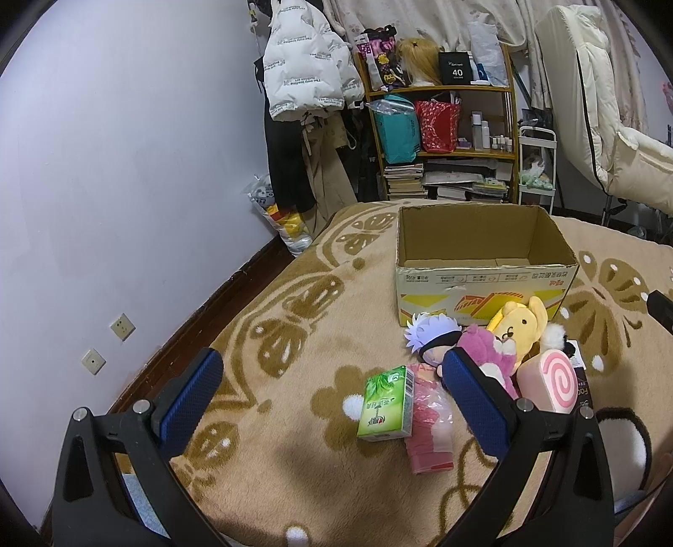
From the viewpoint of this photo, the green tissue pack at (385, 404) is 23 cm away.
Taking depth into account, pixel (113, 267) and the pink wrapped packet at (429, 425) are 110 cm apart.
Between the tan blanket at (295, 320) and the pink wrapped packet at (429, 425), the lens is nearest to the pink wrapped packet.
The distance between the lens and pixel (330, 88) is 79 cm.
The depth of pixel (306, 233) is 134 cm.
